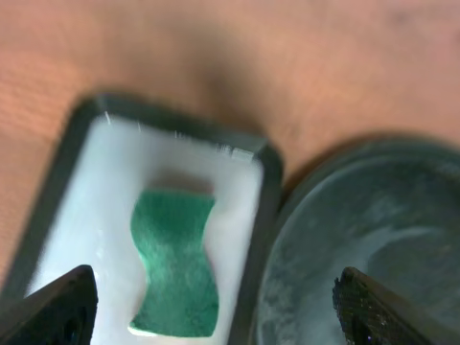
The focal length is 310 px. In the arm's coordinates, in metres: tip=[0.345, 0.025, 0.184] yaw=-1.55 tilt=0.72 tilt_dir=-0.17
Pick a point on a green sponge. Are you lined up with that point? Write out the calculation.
Green sponge: pixel (179, 308)
Where the gripper would land if lowered straight down: (182, 263)
Error right in the image ≈ -0.001 m
Error up in the image ≈ -0.033 m
Image right, in the arm's axes = (cos(yaw), sin(yaw)) = (cos(-1.55), sin(-1.55)) = (0.021, -1.000)
Image up, in the arm's axes = (-sin(yaw), cos(yaw)) = (1.000, 0.021)
Move = error right × image right + error up × image up = -0.001 × (0.021, -1.000) + (-0.033) × (1.000, 0.021) = (-0.033, 0.000) m
New position = tip + move = (0.345, 0.025) + (-0.033, 0.000) = (0.312, 0.025) m
Length of the move = √((-0.033)² + 0.000²) = 0.033 m
Lined up (within 0.02 m)? 0.033 ≥ 0.02, so no
